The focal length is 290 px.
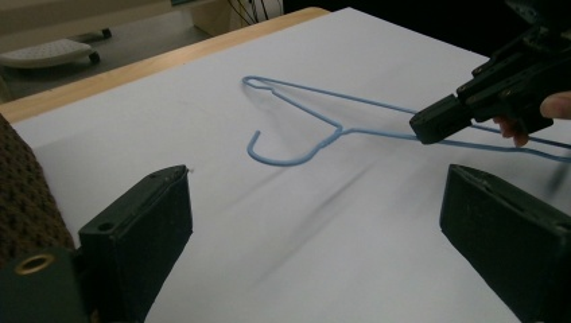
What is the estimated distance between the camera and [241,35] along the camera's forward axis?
562mm

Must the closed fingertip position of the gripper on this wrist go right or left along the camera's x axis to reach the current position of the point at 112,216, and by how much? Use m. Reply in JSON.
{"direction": "left", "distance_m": 0.048}

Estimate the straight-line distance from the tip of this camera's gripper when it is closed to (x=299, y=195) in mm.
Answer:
167

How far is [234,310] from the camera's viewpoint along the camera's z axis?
20.8 cm

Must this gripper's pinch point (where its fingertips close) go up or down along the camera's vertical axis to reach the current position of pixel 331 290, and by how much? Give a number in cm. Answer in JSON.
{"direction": "down", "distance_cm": 8.9}

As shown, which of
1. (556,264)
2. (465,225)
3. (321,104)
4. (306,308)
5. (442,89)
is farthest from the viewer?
(442,89)

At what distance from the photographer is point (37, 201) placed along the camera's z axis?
216 mm

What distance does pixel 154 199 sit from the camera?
0.074 metres

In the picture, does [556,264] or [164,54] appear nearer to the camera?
[556,264]

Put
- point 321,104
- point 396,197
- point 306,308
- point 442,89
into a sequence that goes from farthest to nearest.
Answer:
point 442,89 > point 321,104 > point 396,197 > point 306,308

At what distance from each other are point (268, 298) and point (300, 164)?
5.40 inches

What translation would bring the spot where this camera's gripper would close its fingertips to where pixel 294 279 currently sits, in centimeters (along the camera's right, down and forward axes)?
(-0.3, 8.3, 11.0)

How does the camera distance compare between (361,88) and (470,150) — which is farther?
(361,88)

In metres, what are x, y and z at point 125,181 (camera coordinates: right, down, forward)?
(-0.159, 0.019, 0.289)

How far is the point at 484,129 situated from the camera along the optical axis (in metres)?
0.350

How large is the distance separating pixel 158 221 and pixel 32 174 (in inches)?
10.08

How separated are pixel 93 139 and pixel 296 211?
0.248 metres

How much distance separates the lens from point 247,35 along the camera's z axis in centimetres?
56.1

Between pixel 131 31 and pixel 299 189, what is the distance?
2.095 metres

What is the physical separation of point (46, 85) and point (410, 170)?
5.891 feet

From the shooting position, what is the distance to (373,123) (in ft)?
1.170

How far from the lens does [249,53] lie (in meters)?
0.479

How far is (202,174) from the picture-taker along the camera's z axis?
29.6 cm

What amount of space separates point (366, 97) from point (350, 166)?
13.3cm

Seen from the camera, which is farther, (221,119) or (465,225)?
(221,119)

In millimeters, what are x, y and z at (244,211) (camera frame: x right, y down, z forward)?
(-38, 46, 265)

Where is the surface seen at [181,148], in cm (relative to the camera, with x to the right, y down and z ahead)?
(-11.5, -1.4, 32.1)
